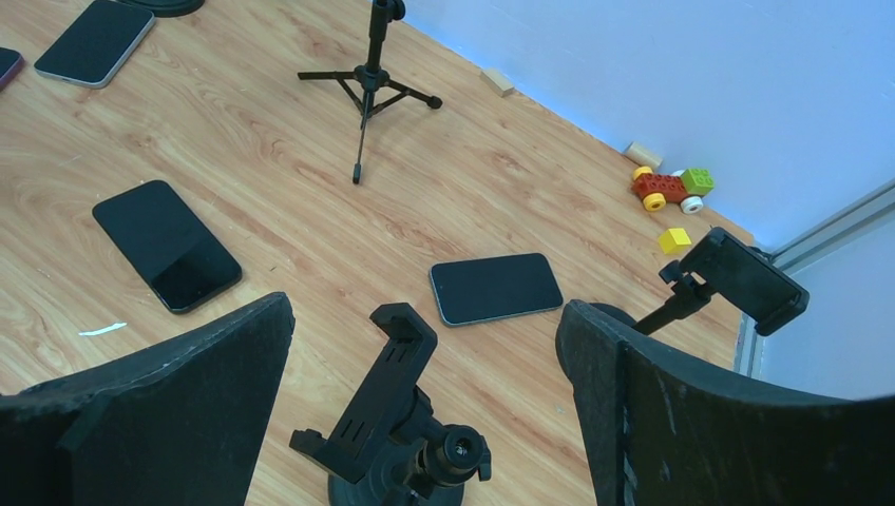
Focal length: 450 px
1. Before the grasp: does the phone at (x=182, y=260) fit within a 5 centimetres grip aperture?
No.
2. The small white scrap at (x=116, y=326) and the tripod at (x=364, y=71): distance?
36 centimetres.
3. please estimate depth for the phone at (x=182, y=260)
42 centimetres.
